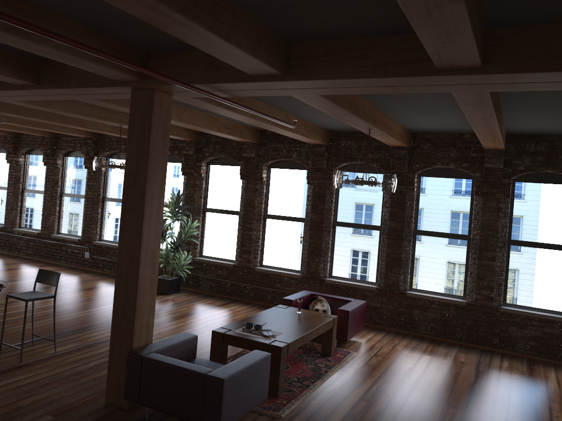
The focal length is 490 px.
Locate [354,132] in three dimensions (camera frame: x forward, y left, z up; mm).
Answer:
(8711, -1323, 999)

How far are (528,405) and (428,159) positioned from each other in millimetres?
3943

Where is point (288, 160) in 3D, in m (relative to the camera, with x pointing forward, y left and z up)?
(9.48, -0.16, 0.53)

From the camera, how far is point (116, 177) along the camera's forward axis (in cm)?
1153

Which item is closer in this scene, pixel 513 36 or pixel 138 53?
pixel 513 36

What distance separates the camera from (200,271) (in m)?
10.1

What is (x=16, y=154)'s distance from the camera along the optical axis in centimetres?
1284

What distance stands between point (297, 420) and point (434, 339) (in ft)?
13.1

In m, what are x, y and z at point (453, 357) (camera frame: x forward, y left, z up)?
(7.07, -2.51, -2.47)

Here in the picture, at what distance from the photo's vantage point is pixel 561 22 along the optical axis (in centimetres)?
304

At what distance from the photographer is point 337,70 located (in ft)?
12.2

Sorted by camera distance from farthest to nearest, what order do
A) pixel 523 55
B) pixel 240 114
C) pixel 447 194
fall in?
pixel 447 194, pixel 240 114, pixel 523 55

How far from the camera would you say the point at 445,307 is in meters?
7.93

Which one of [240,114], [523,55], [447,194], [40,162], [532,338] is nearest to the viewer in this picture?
[523,55]

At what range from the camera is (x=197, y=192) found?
33.7ft

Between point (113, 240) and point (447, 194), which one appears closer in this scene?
point (447, 194)

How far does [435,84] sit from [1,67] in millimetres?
4118

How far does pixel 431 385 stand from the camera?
19.4 feet

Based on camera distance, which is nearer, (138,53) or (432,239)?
(138,53)

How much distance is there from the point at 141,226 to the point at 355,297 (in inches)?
198

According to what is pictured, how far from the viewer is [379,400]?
5322 mm

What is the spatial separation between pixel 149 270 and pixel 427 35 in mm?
3395

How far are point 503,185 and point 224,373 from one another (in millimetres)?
5477
